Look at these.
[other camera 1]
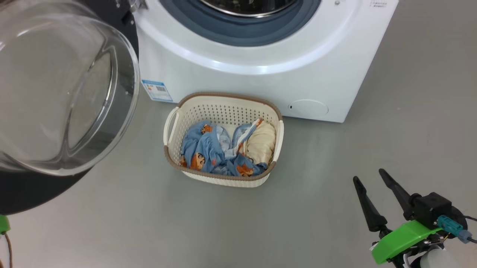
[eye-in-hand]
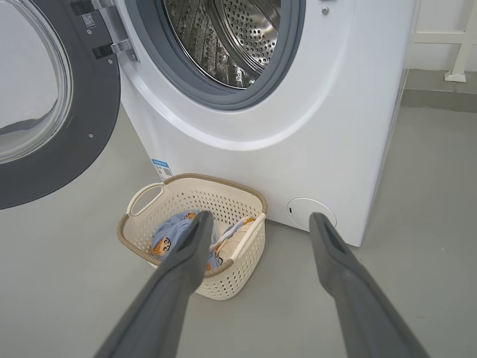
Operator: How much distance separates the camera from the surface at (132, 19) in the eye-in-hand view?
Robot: 17.7 in.
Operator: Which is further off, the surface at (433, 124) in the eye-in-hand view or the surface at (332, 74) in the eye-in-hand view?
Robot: The surface at (433, 124) in the eye-in-hand view.
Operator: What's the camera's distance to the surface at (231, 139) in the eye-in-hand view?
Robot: 20.3 in.
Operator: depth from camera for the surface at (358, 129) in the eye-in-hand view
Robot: 13.3 in.
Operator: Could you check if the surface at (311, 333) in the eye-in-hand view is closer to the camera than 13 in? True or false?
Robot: False.
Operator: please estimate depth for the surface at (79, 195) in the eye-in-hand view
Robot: 34.5 in.
